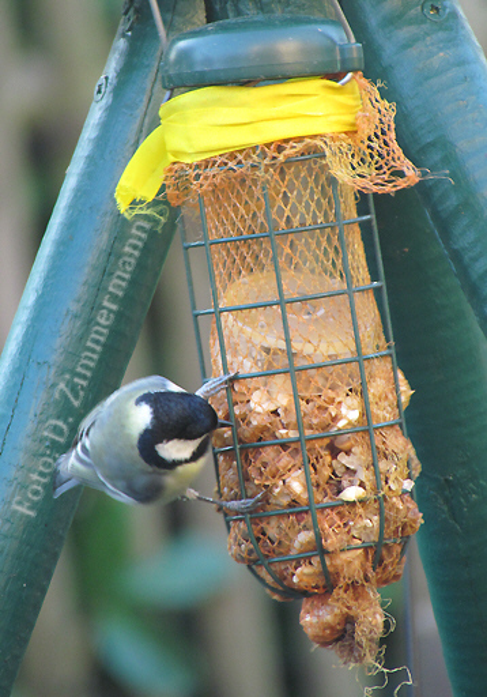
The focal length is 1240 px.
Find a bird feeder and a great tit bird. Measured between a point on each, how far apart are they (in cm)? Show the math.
Bird feeder: pixel (291, 304), depth ≈ 50.9 cm
Great tit bird: pixel (146, 444), depth ≈ 52.8 cm
Gap across the image ≈ 8.5 cm
Depth gap = 52.8 - 50.9 = 1.9 cm
Straight-line distance = sqrt(gap across the image^2 + depth gap^2) = sqrt(8.5^2 + 1.9^2) = 8.7 cm
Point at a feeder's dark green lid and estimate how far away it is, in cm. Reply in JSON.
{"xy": [259, 51], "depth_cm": 46.7}
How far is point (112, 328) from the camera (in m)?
0.54
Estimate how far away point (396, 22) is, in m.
0.52
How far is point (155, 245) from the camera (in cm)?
54.8
